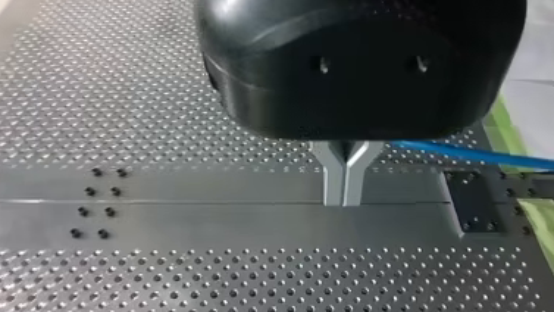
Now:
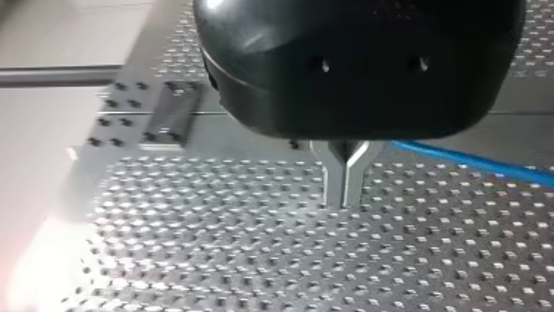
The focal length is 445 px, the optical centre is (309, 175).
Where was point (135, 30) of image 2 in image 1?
out of view
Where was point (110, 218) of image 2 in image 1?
out of view
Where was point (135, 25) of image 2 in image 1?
out of view
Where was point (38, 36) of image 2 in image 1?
out of view
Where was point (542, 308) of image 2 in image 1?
out of view
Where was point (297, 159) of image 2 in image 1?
[76, 249]
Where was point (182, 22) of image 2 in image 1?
out of view
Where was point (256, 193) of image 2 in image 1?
[28, 285]
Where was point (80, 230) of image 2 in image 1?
out of view
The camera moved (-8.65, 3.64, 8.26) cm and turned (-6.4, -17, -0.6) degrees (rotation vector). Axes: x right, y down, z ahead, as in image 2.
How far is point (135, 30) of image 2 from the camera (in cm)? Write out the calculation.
Match in image 1: out of view, so can't triangulate
Depth by eye ≈ 179.0 cm
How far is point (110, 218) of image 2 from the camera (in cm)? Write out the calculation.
Match in image 1: out of view, so can't triangulate
Depth by eye ≈ 46.0 cm
